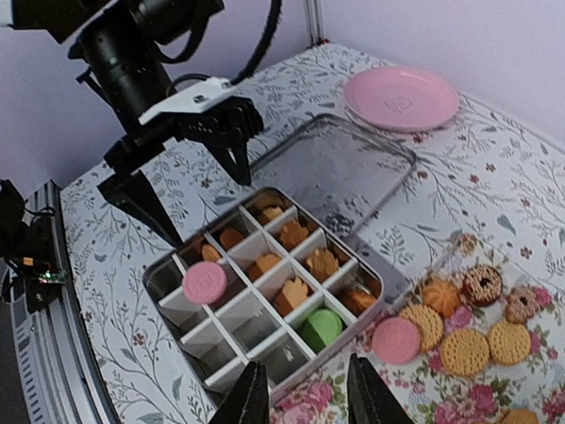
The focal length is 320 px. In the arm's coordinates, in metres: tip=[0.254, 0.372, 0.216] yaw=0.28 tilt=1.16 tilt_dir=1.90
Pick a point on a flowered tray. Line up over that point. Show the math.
Flowered tray: at (556, 383)
Where the gripper would land: (336, 414)
Offset right in the picture ~ 0.223 m
Offset up in the picture ~ -0.016 m, after correcting for the viewing angle (in raw pixels, the point is above the landing spot)
Picture right, in the arm's axes = (cos(yaw), sin(yaw)) = (cos(0.28), sin(0.28)) = (0.961, 0.276)
Picture up, in the arm's axes = (-sin(yaw), cos(yaw)) = (-0.276, 0.961)
Move = offset right * picture right + offset up * picture up = 0.223 * (0.961, 0.276) + (-0.016) * (-0.276, 0.961) = (0.219, 0.046) m
New position = tip + move = (0.254, 0.372) + (0.219, 0.046) = (0.473, 0.418) m
Length of the move = sqrt(0.219**2 + 0.046**2) = 0.224 m
Lined up already (within 0.02 m)? 0.224 >= 0.02, so no
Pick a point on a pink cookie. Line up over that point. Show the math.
Pink cookie: at (397, 339)
Where the gripper would land: (336, 414)
Offset right in the picture ~ 0.060 m
Offset up in the picture ~ 0.062 m
Picture right, in the arm's axes = (cos(yaw), sin(yaw)) = (cos(0.28), sin(0.28)) = (0.961, 0.276)
Picture up, in the arm's axes = (-sin(yaw), cos(yaw)) = (-0.276, 0.961)
Move = offset right * picture right + offset up * picture up = 0.060 * (0.961, 0.276) + 0.062 * (-0.276, 0.961) = (0.041, 0.076) m
New position = tip + move = (0.254, 0.372) + (0.041, 0.076) = (0.295, 0.448) m
Length of the move = sqrt(0.041**2 + 0.076**2) = 0.086 m
Lined up already (within 0.02 m)? 0.086 >= 0.02, so no
